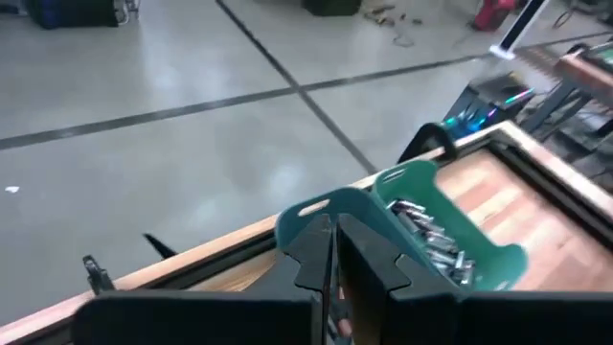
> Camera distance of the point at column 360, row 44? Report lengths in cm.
It's roughly 297.4 cm from the lens.
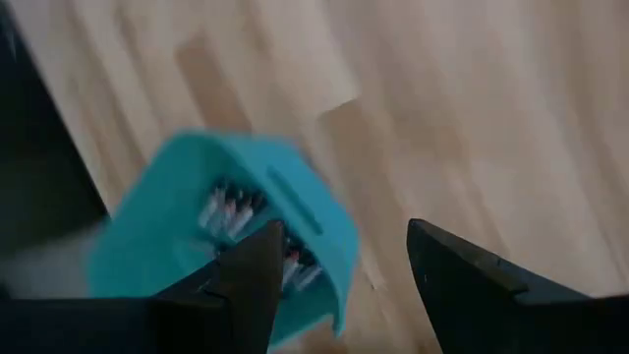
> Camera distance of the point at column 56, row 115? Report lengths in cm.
It's roughly 35.6 cm from the lens.
